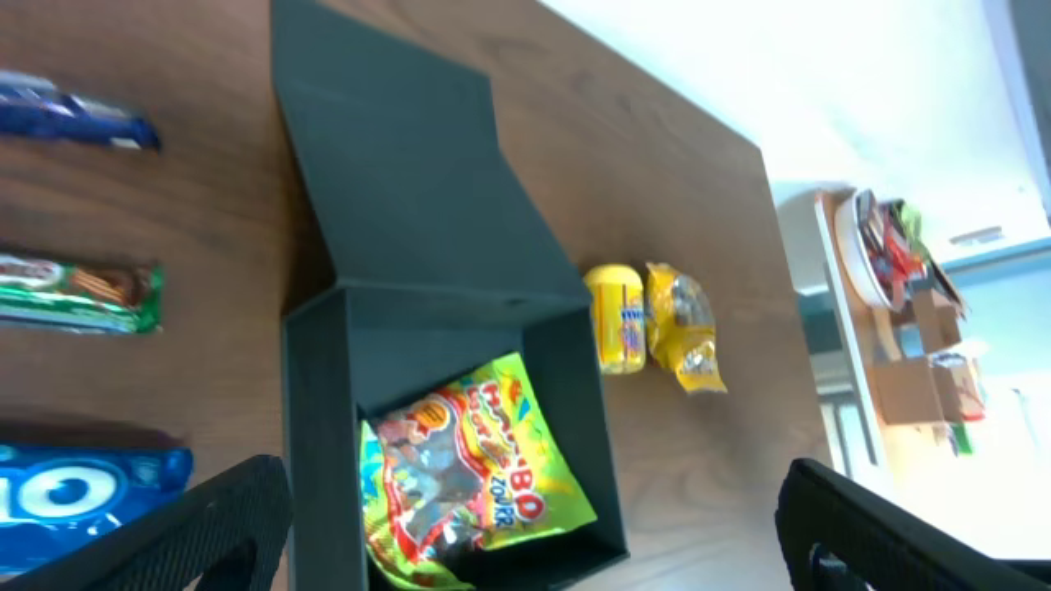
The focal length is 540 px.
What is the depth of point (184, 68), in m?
0.313
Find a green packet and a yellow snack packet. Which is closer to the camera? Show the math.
Green packet: at (59, 294), depth ≈ 23.1 cm
Yellow snack packet: at (680, 320), depth ≈ 57.4 cm
Depths: 23.1 < 57.4
Closer: green packet
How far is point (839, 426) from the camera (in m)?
1.140
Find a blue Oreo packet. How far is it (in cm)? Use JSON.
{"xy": [74, 491], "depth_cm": 21.1}
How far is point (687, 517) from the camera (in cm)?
55.9
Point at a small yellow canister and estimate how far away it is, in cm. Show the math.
Position in the image: (611, 279)
Edge pixels: (610, 265), (630, 372)
Size in the image = √((630 - 610)² + (372 - 265)²) = 109 px
Physical size ≈ 9.8 cm
Distance from the camera = focal length · physical size / size in the image = 540 · 9.8 / 109 = 48.6 cm
